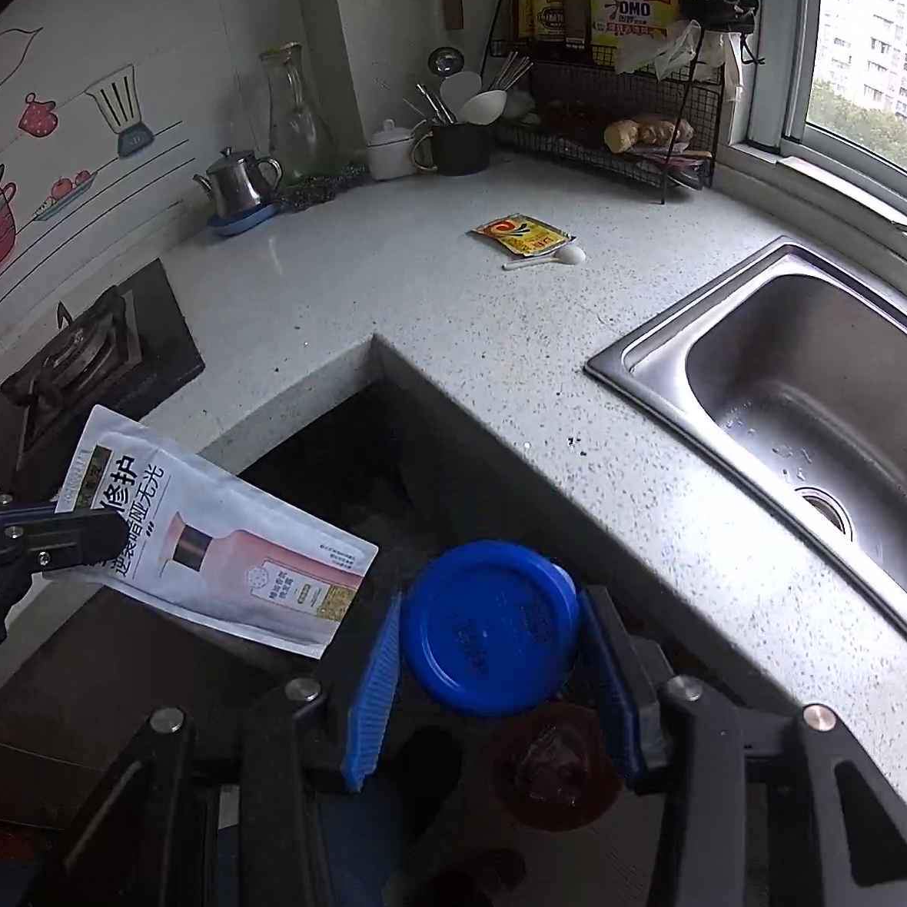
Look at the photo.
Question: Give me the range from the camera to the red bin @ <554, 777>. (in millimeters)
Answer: Maybe 754 millimeters.

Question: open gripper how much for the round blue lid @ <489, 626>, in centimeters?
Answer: It measures about 4.0 centimeters.

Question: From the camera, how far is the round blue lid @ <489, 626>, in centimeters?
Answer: About 10.3 centimeters from the camera.

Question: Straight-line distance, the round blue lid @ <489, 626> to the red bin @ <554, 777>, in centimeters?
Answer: I get 84.7 centimeters.

